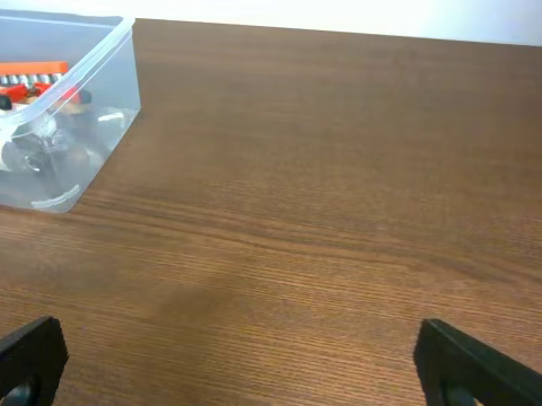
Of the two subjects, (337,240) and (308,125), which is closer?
(337,240)

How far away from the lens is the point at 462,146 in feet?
1.24

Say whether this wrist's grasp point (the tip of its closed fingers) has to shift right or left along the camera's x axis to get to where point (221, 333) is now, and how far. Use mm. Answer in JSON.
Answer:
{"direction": "left", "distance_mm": 22}

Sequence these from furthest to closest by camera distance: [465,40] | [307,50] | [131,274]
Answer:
[465,40]
[307,50]
[131,274]

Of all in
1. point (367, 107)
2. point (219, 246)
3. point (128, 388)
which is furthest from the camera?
point (367, 107)

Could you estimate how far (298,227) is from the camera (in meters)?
0.29

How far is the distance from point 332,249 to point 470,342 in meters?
0.20

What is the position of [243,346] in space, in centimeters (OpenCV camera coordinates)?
(-1.7, 8.8, 22.3)

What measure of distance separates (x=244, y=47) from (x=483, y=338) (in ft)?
1.43

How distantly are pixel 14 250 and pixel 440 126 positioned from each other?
41.2 centimetres

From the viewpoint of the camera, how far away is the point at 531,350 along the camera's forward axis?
238 millimetres

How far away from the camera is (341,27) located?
1.835 ft

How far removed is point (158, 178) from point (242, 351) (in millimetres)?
169

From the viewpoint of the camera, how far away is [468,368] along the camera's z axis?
78mm

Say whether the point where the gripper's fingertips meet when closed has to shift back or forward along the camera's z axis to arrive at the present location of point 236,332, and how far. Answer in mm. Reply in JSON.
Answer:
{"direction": "forward", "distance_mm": 134}

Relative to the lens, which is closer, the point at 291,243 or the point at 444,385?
the point at 444,385

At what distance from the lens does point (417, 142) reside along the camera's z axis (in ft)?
1.24

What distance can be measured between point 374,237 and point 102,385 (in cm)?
21.1

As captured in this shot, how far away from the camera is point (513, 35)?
21.65 inches

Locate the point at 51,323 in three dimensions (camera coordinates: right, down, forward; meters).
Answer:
(-0.054, 0.030, 0.085)

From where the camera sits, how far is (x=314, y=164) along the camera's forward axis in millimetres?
345

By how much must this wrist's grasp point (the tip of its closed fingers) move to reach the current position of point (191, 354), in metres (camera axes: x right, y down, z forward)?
(-0.039, 0.057, 0.122)

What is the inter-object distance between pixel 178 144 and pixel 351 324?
22.5 cm

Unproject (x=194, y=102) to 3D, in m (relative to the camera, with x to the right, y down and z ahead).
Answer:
(-0.086, -0.114, 0.406)

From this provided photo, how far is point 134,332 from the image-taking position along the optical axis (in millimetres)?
222

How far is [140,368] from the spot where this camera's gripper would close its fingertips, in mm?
146
